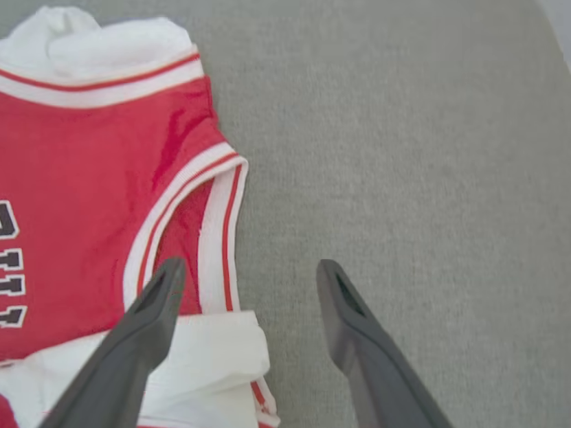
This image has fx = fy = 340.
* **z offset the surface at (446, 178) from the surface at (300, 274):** 3 centimeters.
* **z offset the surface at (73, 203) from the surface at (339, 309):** 11 centimeters.
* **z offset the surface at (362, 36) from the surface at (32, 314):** 9 centimeters.
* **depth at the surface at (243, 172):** 21 centimeters.
